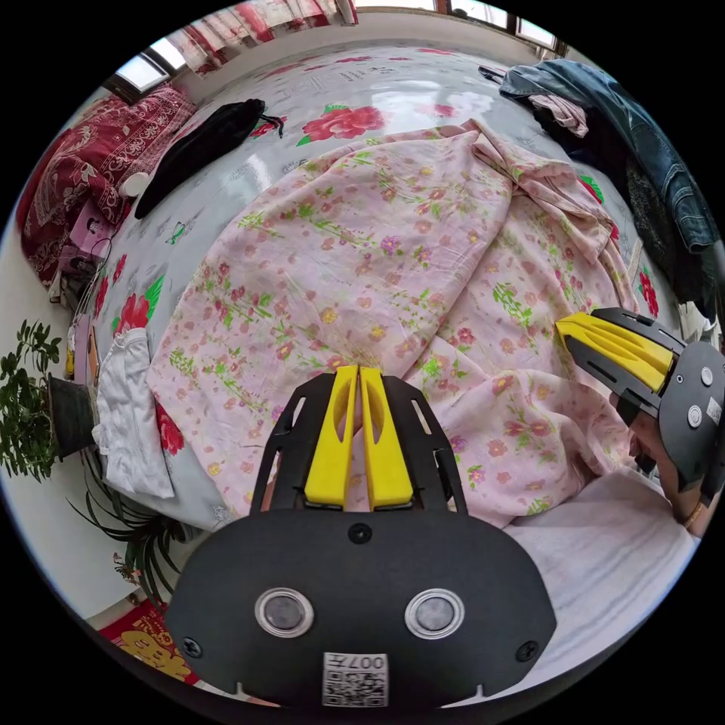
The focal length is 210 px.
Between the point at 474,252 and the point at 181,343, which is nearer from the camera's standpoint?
the point at 474,252

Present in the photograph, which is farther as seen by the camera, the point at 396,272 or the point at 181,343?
the point at 181,343

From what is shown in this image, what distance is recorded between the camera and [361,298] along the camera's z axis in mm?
185

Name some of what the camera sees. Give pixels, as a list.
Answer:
- white garment [133, 415]
- blue denim jacket [649, 150]
- long black cloth pouch [199, 146]
- red patterned pillows [91, 166]

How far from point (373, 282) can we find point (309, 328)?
0.073 metres

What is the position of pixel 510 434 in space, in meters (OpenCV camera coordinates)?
(0.127, 0.057, 0.155)

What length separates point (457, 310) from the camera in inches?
6.89

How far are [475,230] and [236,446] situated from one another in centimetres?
33.9

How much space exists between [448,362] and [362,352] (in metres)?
0.074

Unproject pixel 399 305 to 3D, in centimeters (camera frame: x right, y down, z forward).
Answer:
(3.0, -5.5, 18.0)

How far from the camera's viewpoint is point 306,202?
0.189 meters

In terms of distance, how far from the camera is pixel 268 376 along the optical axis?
0.655ft

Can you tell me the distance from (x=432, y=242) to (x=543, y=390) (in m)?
0.173

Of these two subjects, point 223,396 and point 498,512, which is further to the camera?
point 223,396

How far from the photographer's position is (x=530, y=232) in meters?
0.163

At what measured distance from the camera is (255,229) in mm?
195

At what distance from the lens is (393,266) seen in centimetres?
18.3

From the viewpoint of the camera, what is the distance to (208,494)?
0.208m
